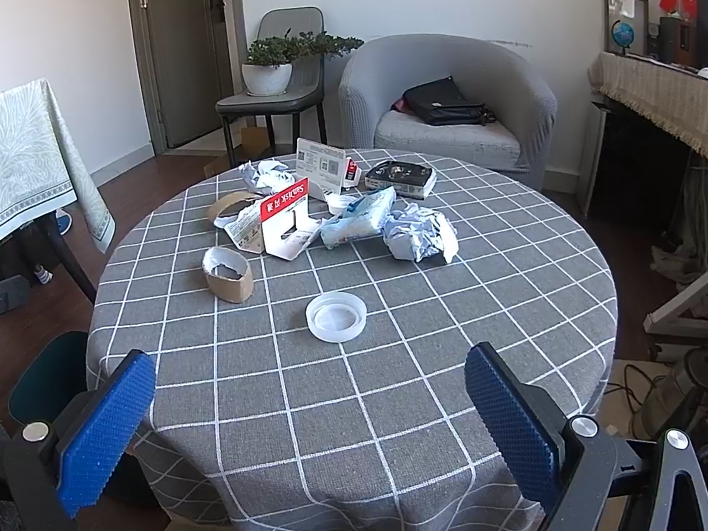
### From this photo, how wide is the white plastic lid seen at (336, 316)?
approximately 1.6 in

### how far away is the white plastic lid seen at (336, 316) from the camera in this shot
approximately 10.2 in

